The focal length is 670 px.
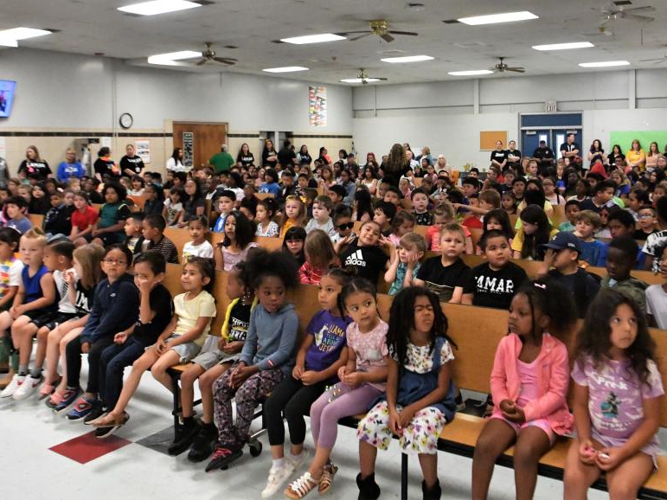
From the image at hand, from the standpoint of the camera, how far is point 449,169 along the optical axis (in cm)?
1617

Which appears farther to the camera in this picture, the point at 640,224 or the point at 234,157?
the point at 234,157

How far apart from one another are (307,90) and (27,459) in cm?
1652

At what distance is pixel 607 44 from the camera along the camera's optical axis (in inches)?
488

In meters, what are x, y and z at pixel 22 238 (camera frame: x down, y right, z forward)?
(-0.08, -2.12, 4.63)

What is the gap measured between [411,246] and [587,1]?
603cm

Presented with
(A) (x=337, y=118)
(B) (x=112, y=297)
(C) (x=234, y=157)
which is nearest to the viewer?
(B) (x=112, y=297)

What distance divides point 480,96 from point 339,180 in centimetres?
917

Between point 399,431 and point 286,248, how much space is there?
202 cm

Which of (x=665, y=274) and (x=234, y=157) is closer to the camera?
(x=665, y=274)

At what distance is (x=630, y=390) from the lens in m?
2.41

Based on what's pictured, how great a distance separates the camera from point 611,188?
6.78 meters

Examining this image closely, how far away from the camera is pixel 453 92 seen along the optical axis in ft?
62.8

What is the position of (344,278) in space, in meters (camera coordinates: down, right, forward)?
(0.14, 0.06, 3.28)

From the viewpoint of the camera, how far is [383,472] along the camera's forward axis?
3257 millimetres

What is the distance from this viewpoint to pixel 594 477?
2.35 m

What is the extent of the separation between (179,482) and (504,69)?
41.0 feet

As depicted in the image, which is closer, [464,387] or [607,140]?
[464,387]

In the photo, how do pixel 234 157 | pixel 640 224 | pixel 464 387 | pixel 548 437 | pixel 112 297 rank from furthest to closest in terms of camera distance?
1. pixel 234 157
2. pixel 640 224
3. pixel 112 297
4. pixel 464 387
5. pixel 548 437

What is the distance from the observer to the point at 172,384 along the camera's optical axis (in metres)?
3.67

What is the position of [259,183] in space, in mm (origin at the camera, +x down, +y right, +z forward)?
(-1078, -1197, 10969)

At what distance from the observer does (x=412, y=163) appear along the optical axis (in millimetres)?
15970

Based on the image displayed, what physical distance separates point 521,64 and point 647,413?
46.6 feet
